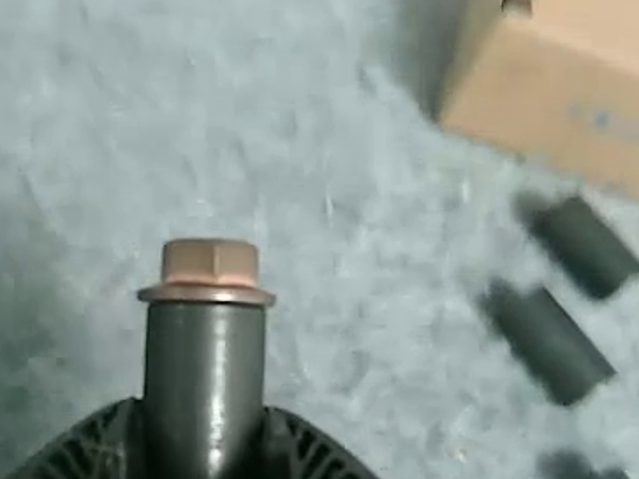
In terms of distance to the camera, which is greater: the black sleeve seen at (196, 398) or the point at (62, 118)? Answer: the point at (62, 118)
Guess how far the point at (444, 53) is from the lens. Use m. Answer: 0.311 metres
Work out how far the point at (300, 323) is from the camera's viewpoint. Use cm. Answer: 23.4 centimetres
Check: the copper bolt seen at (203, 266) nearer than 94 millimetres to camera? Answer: nope
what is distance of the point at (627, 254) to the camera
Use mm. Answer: 265 millimetres
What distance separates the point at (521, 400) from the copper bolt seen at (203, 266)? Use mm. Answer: 148 millimetres
